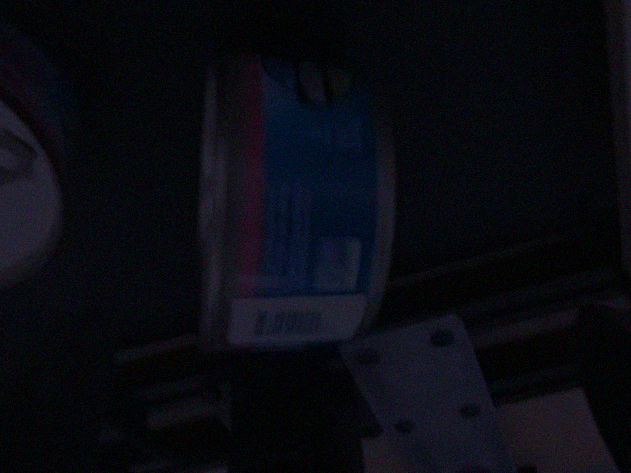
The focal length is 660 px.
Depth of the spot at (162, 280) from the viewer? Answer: That's 0.268m.
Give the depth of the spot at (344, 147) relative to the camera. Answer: It's roughly 0.158m from the lens.
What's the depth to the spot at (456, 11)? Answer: Maybe 0.197m.
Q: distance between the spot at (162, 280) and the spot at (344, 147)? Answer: Roughly 0.136m.
